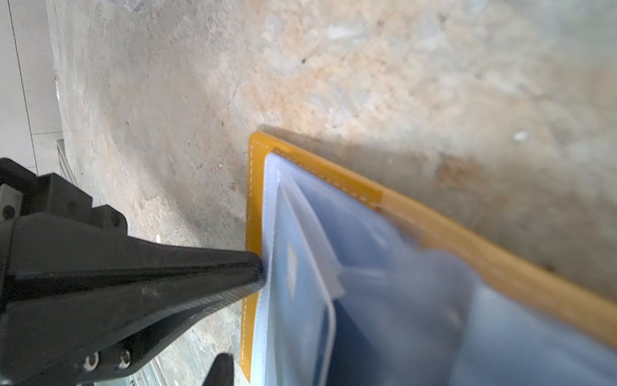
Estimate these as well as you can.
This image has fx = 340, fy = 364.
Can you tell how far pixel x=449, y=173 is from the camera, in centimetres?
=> 7.5 centimetres.
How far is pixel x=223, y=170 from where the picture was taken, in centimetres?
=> 14.2 centimetres.
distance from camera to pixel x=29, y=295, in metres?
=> 0.096 metres.
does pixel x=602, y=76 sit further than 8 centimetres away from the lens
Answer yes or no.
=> No.
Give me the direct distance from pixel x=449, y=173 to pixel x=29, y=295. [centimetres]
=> 12.4 centimetres.
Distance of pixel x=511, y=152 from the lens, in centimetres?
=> 6.7 centimetres.
